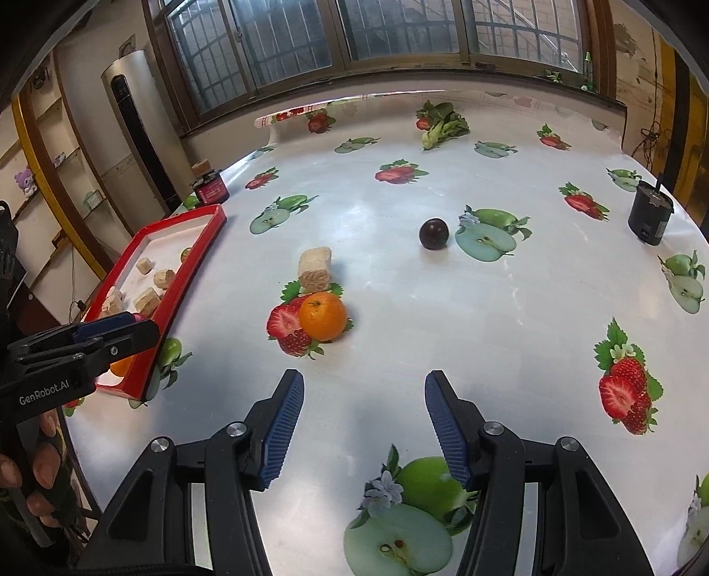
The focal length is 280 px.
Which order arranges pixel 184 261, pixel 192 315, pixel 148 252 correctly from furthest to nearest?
pixel 148 252 > pixel 184 261 > pixel 192 315

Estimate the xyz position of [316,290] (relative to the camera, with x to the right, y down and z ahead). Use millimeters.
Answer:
(-33, 2, 233)

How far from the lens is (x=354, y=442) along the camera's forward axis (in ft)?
0.48

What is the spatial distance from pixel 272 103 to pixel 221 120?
464 millimetres

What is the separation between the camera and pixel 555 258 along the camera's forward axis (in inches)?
8.14

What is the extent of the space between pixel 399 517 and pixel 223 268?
0.986 ft

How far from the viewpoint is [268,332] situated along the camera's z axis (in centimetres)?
21.9

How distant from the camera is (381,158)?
1.382 feet

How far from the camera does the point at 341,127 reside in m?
0.57

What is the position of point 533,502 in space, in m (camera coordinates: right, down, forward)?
(0.099, 0.117, 0.093)

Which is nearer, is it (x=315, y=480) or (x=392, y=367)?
(x=315, y=480)

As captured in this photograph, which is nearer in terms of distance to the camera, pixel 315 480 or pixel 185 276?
pixel 315 480

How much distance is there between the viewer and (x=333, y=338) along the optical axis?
201 mm

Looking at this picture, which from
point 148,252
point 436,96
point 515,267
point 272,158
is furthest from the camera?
point 272,158

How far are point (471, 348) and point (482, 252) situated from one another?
101mm

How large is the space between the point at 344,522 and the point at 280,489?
4.5cm

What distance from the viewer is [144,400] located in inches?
7.62

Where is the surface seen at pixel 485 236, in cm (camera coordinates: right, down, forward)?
(12.6, -5.2, 24.4)

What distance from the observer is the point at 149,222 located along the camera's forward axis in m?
1.75

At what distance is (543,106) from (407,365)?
608mm

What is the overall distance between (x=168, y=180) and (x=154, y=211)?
0.45 m

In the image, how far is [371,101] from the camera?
1.677ft

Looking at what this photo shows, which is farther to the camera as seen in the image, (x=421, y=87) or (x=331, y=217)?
(x=421, y=87)
